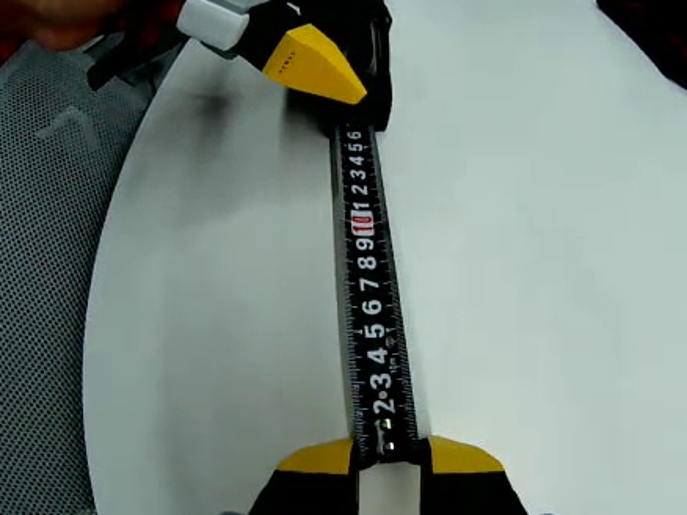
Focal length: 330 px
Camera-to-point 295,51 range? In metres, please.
0.132 metres
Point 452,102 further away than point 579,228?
yep
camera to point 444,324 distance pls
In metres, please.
0.136 metres
